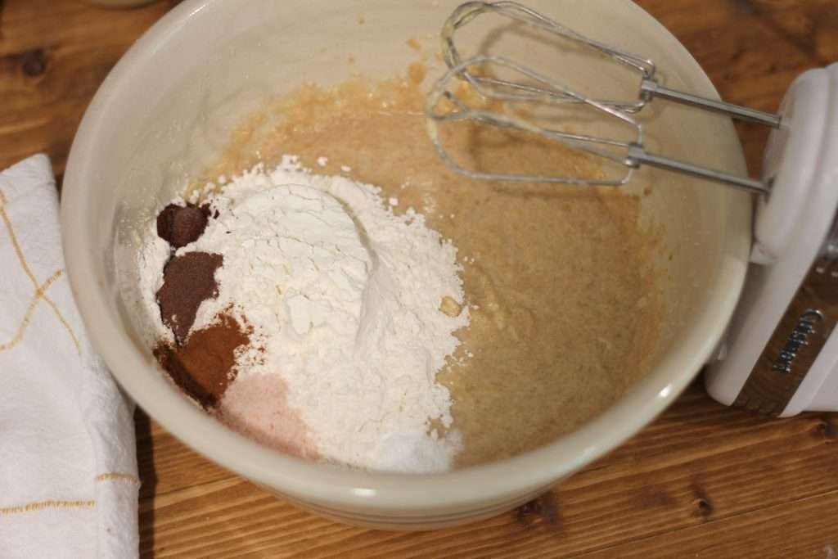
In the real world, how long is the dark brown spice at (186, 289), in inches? It's about 1.5in long.
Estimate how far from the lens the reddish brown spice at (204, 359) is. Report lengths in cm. Approximately 59.9cm.
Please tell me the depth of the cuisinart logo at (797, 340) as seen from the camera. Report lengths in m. Roughly 0.565m.
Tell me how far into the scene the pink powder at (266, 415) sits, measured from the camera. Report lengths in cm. The depth is 58.7cm.
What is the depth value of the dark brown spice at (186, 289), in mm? The dark brown spice at (186, 289) sits about 608mm away.
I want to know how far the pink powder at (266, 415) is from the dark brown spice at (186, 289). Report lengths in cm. My estimate is 6.9cm.
